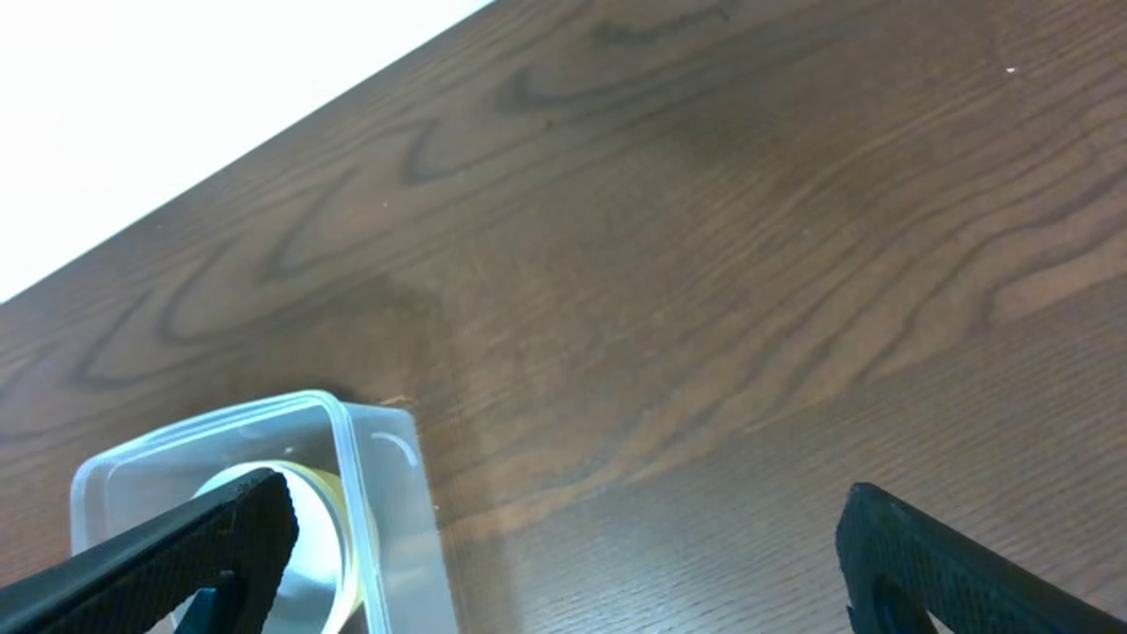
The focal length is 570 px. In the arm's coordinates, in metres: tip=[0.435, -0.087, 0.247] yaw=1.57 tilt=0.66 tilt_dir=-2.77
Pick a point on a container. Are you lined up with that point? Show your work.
Container: at (349, 441)
Where the gripper would land, going straight down: (678, 451)
Offset right in the picture ≈ -0.155 m
Offset up in the picture ≈ 0.006 m
Picture right, in the arm's axes = (cos(yaw), sin(yaw)) = (cos(1.57), sin(1.57)) = (0.001, 1.000)
Picture up, in the arm's axes = (-sin(yaw), cos(yaw)) = (-1.000, 0.001)
Move = offset right × picture right + offset up × picture up = -0.155 × (0.001, 1.000) + 0.006 × (-1.000, 0.001) = (-0.006, -0.155) m
Goal = tip + move = (0.435, -0.087) + (-0.006, -0.155) = (0.429, -0.242) m
Length of the move = √((-0.006)² + (-0.155)²) = 0.155 m
Lined up (within 0.02 m)? 0.155 ≥ 0.02, so no
